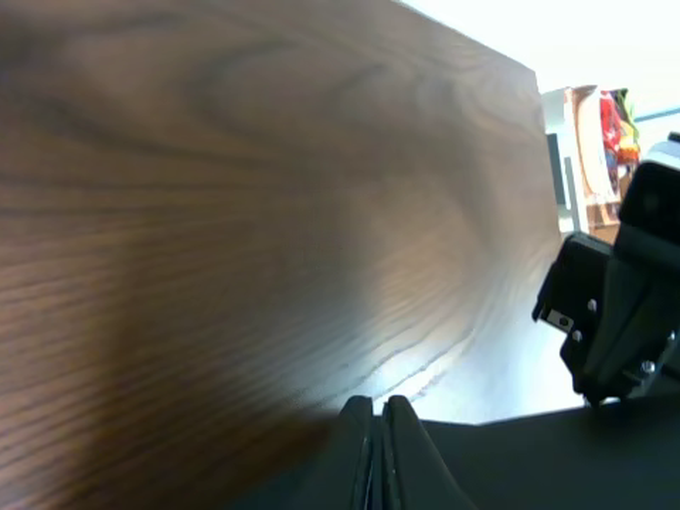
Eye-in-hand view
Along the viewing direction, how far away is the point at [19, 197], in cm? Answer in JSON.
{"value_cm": 17.6}

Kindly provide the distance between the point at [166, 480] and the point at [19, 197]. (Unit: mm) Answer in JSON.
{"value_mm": 133}

